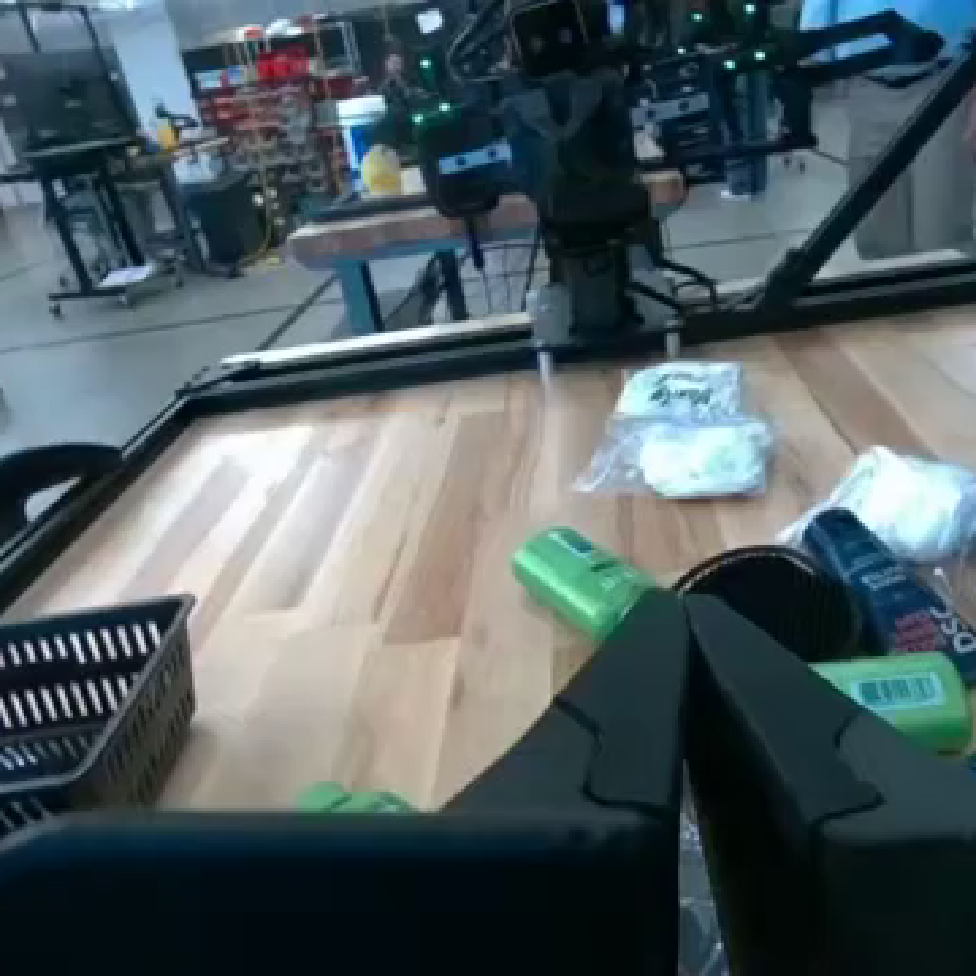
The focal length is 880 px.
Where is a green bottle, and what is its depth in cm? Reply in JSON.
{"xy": [576, 578], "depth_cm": 39.8}
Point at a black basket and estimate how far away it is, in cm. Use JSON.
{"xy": [9, 719], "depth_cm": 38.7}
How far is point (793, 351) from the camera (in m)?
0.687
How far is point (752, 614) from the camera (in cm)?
39.3
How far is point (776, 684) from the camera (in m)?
0.079
